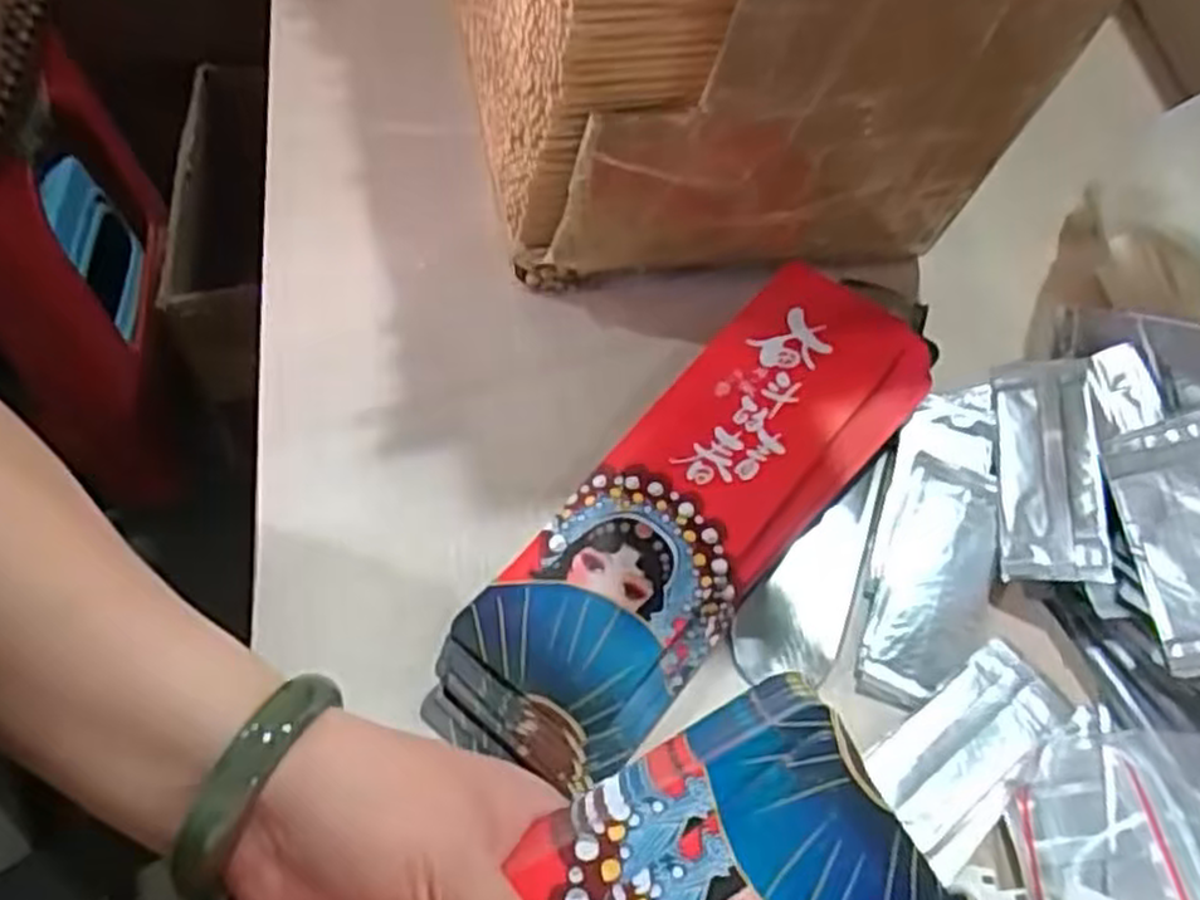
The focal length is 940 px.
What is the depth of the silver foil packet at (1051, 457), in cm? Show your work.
Endpoints: (1046, 361), (1057, 581)
Physical size ≈ 11.1 cm
Apparent size = √((1057 - 1046)² + (581 - 361)²) = 220 px
Depth = focal length · physical size / apparent size = 940 · 11.1 / 220 = 47.4 cm
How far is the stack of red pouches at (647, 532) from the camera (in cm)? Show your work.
Endpoints: (862, 295), (489, 754)
Physical size ≈ 28.4 cm
Apparent size = √((862 - 489)² + (754 - 295)²) = 591 px
Depth = focal length · physical size / apparent size = 940 · 28.4 / 591 = 45.2 cm
